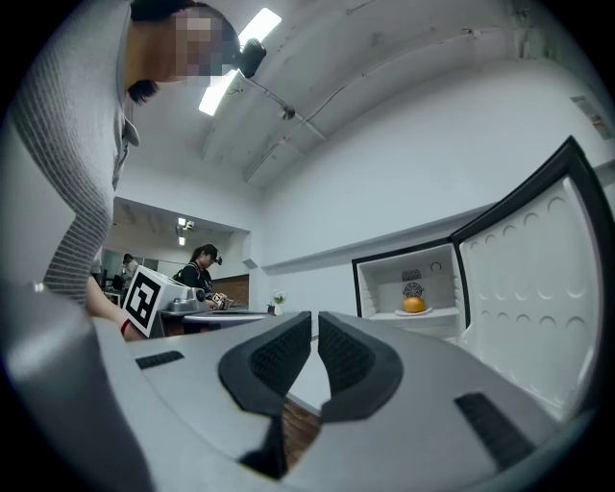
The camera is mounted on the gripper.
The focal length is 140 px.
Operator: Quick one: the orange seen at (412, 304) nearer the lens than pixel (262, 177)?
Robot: yep
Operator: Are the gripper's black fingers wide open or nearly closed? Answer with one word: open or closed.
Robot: Closed
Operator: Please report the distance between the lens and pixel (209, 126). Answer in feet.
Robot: 5.3
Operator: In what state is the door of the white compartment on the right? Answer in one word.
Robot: Open
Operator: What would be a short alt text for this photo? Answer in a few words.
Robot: Gripper facing a mini fridge with an orange fruit inside
